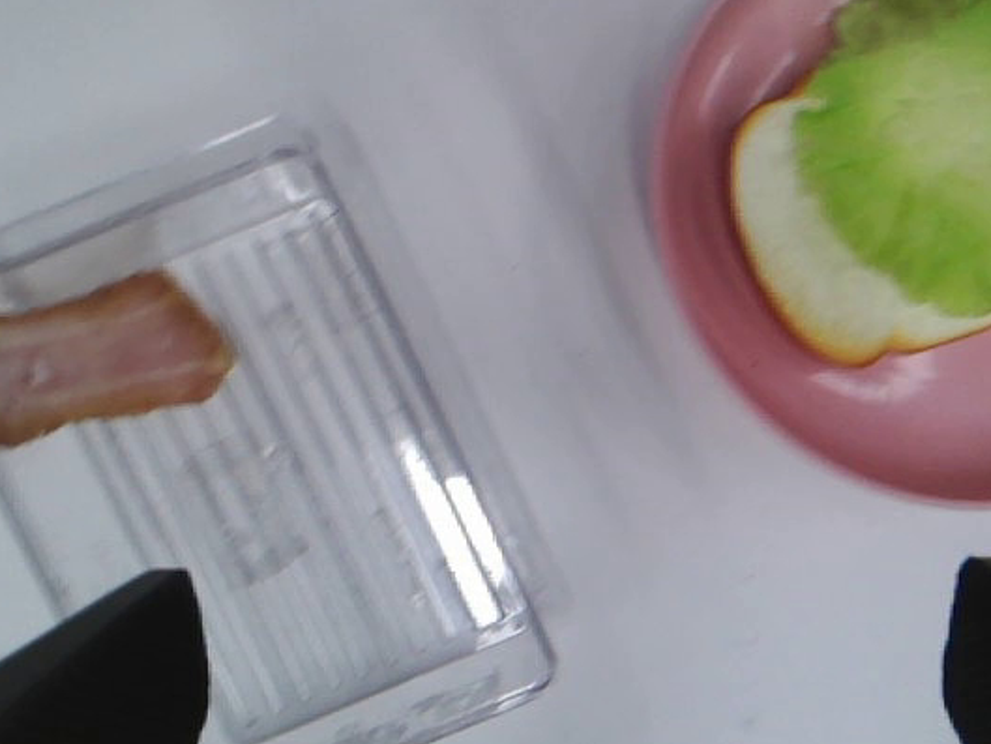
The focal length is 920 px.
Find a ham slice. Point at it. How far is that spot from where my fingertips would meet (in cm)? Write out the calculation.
Where the fingertips would meet: pixel (574, 629), depth ≈ 12.1 cm
Ham slice: pixel (132, 347), depth ≈ 32.6 cm
Forward = object depth - fingertip depth = 32.6 - 12.1 = 20.5 cm
Right of the fingertips ≈ -15.5 cm
Down from the fingertips ≈ -4.5 cm
Total distance = √(forward² + right² + down²) = √(20.5² + (-15.5)² + (-4.5)²) = 26.1 cm
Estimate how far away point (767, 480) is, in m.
0.339
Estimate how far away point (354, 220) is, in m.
0.332
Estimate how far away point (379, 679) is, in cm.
33.7
